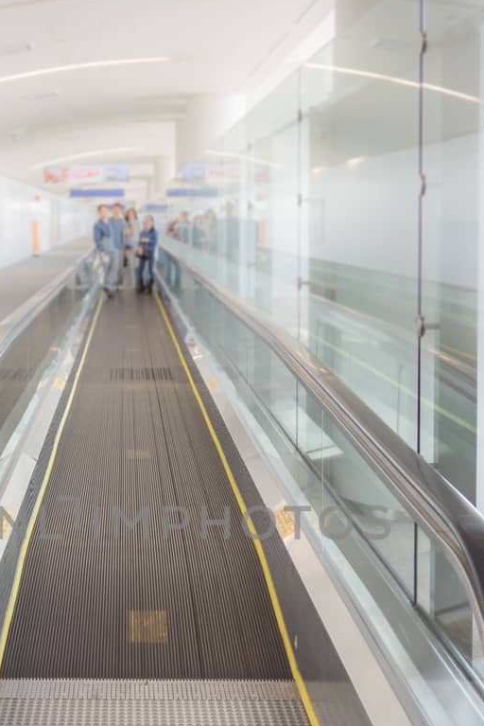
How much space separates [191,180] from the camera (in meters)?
20.8

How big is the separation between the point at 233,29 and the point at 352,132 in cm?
1291

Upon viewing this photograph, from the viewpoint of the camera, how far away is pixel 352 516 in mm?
4181

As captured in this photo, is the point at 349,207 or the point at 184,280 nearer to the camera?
the point at 349,207

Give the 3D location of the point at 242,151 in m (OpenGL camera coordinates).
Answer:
(0.00, 1.95, -12.08)

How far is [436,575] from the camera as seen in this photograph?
3772 millimetres

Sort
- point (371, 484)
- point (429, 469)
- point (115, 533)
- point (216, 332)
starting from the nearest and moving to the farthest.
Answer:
point (429, 469) → point (371, 484) → point (115, 533) → point (216, 332)

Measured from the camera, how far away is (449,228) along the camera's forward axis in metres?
4.74

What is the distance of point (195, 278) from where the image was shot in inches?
528

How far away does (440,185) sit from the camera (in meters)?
4.80

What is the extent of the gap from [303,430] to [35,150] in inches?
1253

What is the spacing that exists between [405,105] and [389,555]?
80.5 inches

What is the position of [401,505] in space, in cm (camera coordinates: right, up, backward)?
(41, -36, -320)

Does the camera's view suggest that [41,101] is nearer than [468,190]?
No

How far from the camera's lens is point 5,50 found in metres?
17.6

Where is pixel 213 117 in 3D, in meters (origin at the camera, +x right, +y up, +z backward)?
(-0.63, 5.13, -27.33)

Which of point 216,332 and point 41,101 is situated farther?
point 41,101

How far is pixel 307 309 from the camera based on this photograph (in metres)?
7.88

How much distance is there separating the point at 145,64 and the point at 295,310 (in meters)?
14.6

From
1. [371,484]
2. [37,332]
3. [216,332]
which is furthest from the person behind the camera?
[216,332]

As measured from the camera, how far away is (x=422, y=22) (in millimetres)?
4882

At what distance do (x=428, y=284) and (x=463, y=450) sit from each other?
739 mm

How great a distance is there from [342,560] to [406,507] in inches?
48.9
